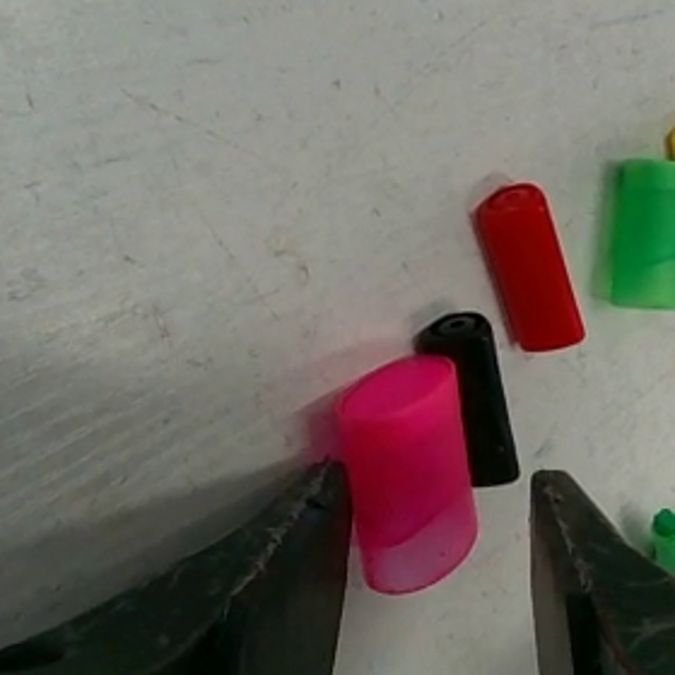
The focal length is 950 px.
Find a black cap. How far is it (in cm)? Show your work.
Position in the image: (476, 394)
Edges: (449, 313), (484, 488)
Size in pixels = √((484 - 449)² + (488 - 313)²) = 178 px
True size ≈ 3.2 cm
Depth = focal length · true size / size in pixels = 950 · 3.2 / 178 = 17.1 cm
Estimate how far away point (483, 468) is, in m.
0.17
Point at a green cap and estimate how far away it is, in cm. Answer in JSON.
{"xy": [659, 232], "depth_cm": 19.3}
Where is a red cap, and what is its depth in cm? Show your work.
Position in the image: (529, 266)
Edges: (502, 186), (551, 350)
Size in pixels = √((551 - 502)² + (350 - 186)²) = 171 px
True size ≈ 3.2 cm
Depth = focal length · true size / size in pixels = 950 · 3.2 / 171 = 17.8 cm
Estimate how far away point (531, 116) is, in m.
0.17
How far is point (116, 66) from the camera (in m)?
0.11
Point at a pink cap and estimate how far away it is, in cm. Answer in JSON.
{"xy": [406, 471], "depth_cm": 14.4}
